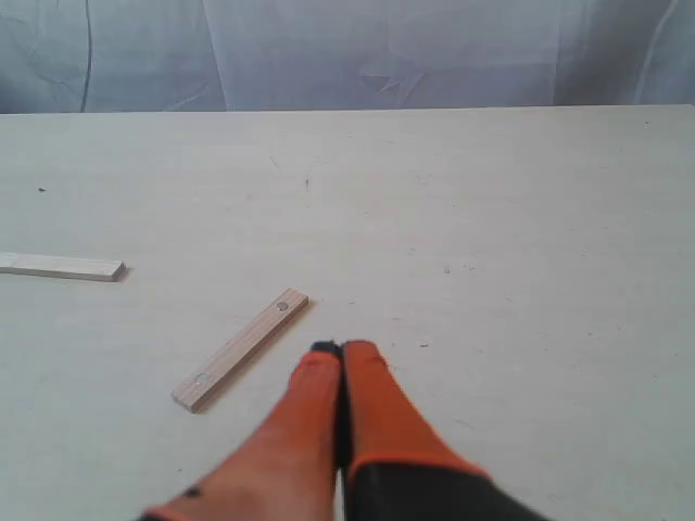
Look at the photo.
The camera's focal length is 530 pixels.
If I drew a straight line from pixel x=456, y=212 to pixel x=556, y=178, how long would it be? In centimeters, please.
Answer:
12.0 centimeters
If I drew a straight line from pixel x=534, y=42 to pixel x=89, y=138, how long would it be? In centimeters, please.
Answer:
59.5 centimeters
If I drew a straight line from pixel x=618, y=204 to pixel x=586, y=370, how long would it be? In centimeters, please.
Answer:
21.5 centimeters
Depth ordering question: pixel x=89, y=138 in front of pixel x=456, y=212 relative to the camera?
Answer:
Nope
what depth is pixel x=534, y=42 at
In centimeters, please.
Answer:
73.3 centimeters
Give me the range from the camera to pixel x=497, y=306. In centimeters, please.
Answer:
38.2 centimeters
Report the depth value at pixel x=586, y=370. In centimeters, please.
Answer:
33.1 centimeters
